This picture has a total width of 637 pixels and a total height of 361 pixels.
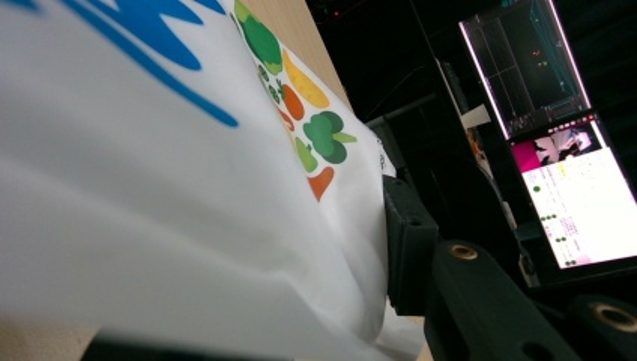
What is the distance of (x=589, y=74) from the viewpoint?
6.673ft

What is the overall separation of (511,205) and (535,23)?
1.20 m

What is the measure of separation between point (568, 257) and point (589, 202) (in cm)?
42.4

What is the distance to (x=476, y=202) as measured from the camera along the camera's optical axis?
1.19 metres

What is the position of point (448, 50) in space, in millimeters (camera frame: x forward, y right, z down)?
(2186, 877, -873)

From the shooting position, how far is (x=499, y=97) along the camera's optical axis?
7.171ft

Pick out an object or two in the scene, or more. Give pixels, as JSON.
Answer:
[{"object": "pouch", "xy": [187, 172]}]

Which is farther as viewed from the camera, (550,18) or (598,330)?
(550,18)

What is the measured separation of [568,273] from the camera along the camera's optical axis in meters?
2.30

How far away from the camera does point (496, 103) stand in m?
2.21

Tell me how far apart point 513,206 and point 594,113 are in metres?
0.76

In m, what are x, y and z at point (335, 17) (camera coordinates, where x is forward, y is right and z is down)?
(1.888, 0.103, -0.945)

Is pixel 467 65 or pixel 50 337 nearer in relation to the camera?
pixel 50 337

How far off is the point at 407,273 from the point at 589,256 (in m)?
2.86

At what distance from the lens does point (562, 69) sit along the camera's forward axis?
2.01 meters

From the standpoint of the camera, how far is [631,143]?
2.04 metres

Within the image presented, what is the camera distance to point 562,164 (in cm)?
214.6
